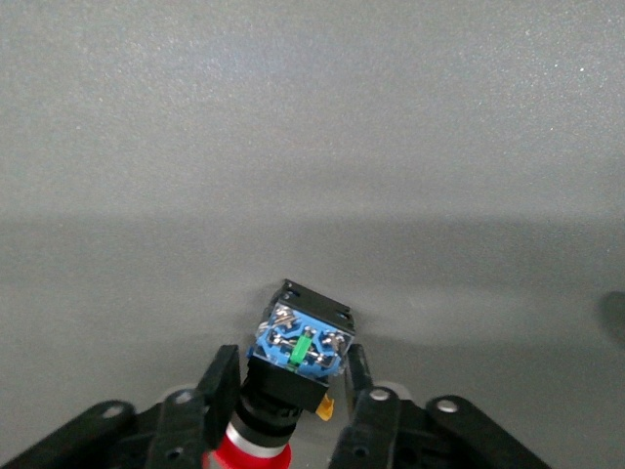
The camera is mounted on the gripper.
how far is it pixel (330, 448) to pixel (308, 443)
In m, please.
Answer: 0.012 m
how far is it pixel (525, 249) to pixel (299, 204)
In m, please.
Answer: 0.102 m
how far is it pixel (203, 51) to pixel (325, 383)
In m, please.
Answer: 0.142 m
